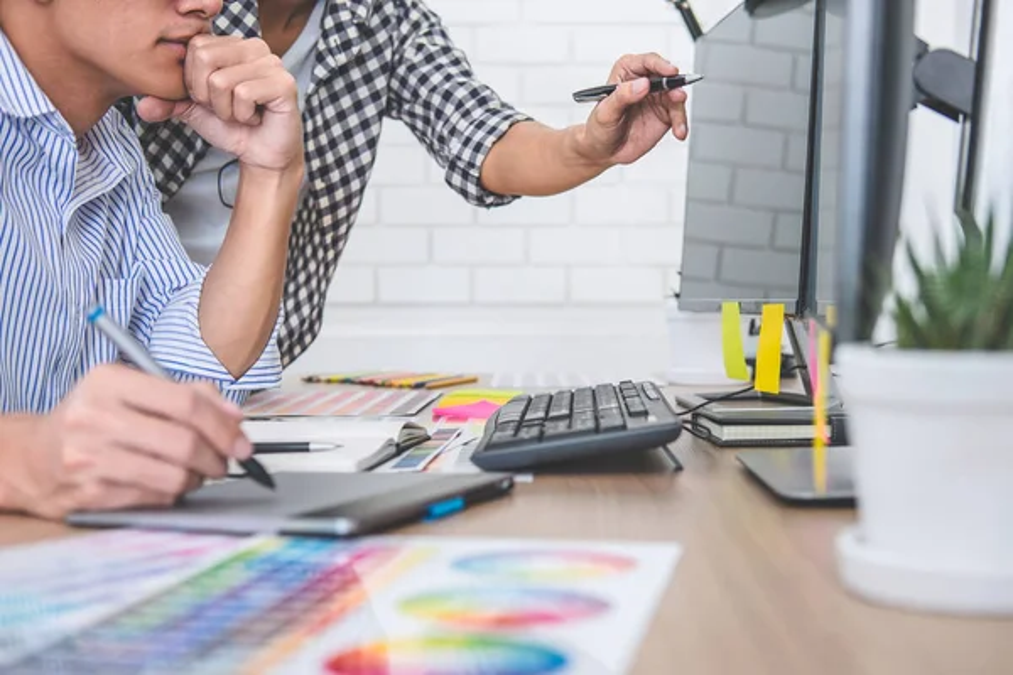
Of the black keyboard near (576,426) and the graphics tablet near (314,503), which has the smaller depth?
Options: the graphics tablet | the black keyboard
the graphics tablet
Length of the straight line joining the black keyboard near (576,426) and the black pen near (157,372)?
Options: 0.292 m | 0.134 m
0.292 m
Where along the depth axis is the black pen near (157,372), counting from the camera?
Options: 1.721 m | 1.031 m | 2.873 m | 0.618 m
1.031 m
